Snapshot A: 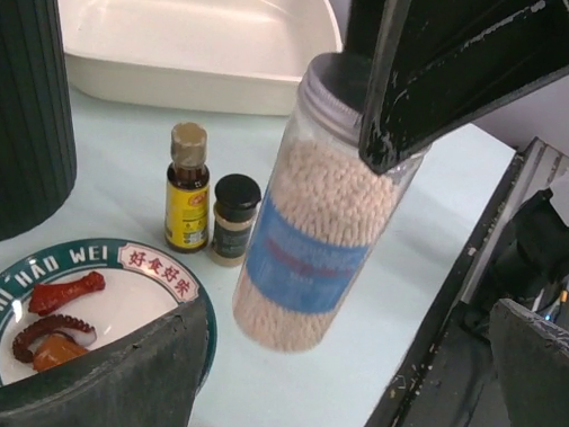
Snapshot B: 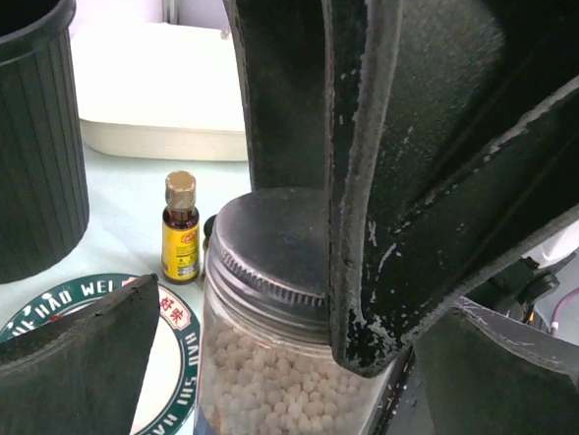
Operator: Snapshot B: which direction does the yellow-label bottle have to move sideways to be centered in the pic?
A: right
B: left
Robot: A
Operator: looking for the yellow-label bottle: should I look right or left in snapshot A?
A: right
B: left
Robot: B
